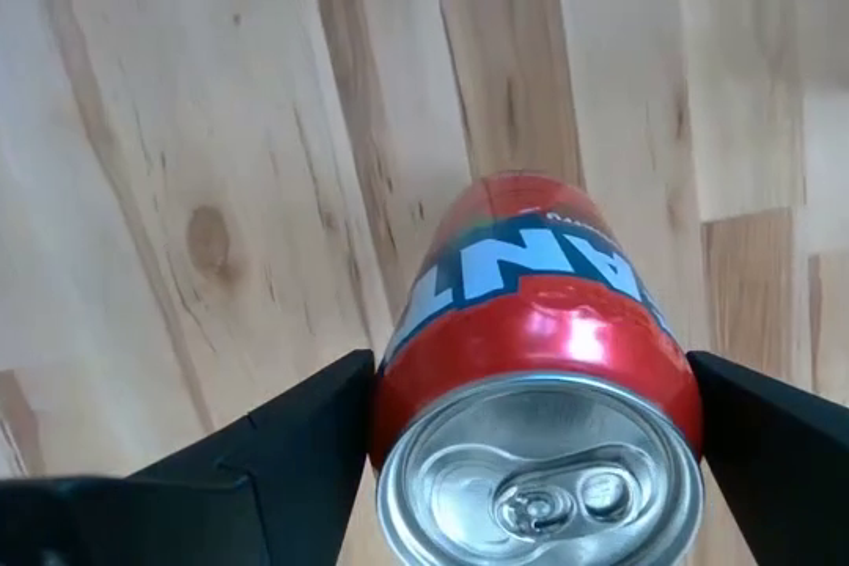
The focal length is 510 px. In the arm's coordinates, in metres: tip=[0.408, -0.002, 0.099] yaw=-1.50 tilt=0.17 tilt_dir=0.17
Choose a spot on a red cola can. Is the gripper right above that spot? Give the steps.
Red cola can: pixel (538, 401)
Where the gripper would land: (543, 370)
Gap right in the image ≈ -0.003 m
Gap up in the image ≈ 0.007 m (as if seen from straight overhead; perspective puts the point's pixel below the landing spot)
Image right, in the arm's axes = (cos(yaw), sin(yaw)) = (cos(-1.50), sin(-1.50)) = (0.071, -0.997)
Image up, in the arm's axes = (-sin(yaw), cos(yaw)) = (0.997, 0.071)
Move = gap right × image right + gap up × image up = -0.003 × (0.071, -0.997) + 0.007 × (0.997, 0.071) = (0.007, 0.003) m
Target = tip + move = (0.408, -0.002) + (0.007, 0.003) = (0.415, 0.001) m
Length of the move = √(0.007² + 0.003²) = 0.008 m
Lined up (within 0.02 m)? 0.008 < 0.02, so yes
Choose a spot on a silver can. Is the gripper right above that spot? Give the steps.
Silver can: pixel (541, 472)
Where the gripper would land: (543, 370)
Gap right in the image ≈ -0.002 m
Gap up in the image ≈ -0.006 m
Image right, in the arm's axes = (cos(yaw), sin(yaw)) = (cos(-1.50), sin(-1.50)) = (0.071, -0.997)
Image up, in the arm's axes = (-sin(yaw), cos(yaw)) = (0.997, 0.071)
Move = gap right × image right + gap up × image up = -0.002 × (0.071, -0.997) + (-0.006) × (0.997, 0.071) = (-0.006, 0.002) m
Target = tip + move = (0.408, -0.002) + (-0.006, 0.002) = (0.402, 0.000) m
Length of the move = √((-0.006)² + 0.002²) = 0.006 m
Lined up (within 0.02 m)? 0.006 < 0.02, so yes
